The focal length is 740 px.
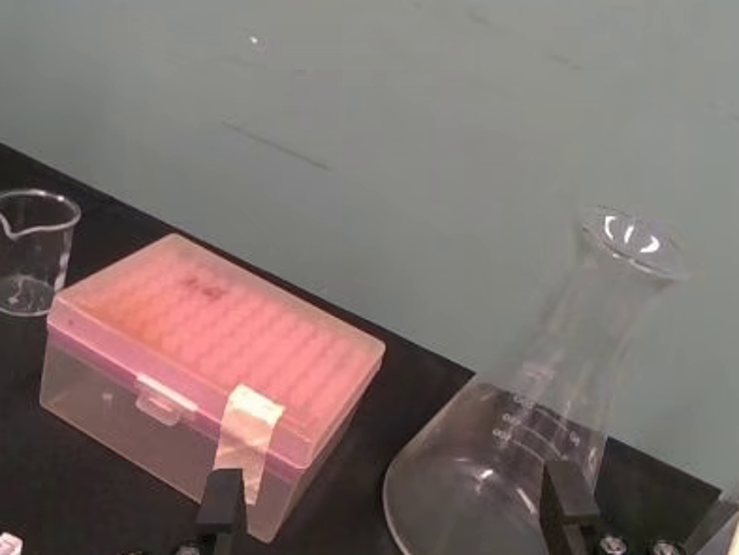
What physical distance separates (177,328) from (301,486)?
0.255 ft

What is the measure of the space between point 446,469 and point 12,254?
0.21 metres

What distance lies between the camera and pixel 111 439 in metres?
0.29

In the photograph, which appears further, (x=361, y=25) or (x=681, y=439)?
(x=681, y=439)

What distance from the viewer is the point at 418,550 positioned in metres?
0.30

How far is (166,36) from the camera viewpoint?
0.70 meters

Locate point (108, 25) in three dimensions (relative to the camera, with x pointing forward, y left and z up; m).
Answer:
(0.714, 0.260, 0.251)

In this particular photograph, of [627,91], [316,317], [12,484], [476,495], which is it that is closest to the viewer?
[12,484]

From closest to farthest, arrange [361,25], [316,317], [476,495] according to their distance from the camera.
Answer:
[476,495] < [316,317] < [361,25]

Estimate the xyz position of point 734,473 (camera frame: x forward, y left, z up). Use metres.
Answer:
(0.683, -0.328, -0.175)

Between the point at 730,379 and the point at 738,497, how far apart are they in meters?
0.42

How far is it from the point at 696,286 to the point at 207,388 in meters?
0.50

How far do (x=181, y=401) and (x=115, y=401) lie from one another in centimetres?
3.3

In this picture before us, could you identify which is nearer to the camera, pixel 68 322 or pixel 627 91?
pixel 68 322

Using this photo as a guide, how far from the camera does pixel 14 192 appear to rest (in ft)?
1.12

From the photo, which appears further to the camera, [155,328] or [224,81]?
[224,81]

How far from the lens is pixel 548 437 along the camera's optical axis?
0.28m

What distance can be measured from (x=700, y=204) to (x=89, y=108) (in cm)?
59.6

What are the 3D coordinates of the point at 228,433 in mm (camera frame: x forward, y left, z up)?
(266, 50, -55)

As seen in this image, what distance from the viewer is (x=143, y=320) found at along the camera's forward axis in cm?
28.8

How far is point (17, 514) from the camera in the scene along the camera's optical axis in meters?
0.26

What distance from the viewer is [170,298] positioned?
1.003 ft

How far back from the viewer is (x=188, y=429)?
0.898 feet
